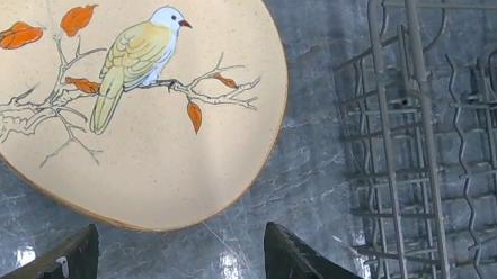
(1) Sharing only one half of the picture, left or right, which half would mostly show the bird?
Solution: left
(2) In a 1x2 grid whose cells are indexed by increasing x, which cell contains the bird, column 1 or column 0?
Solution: column 0
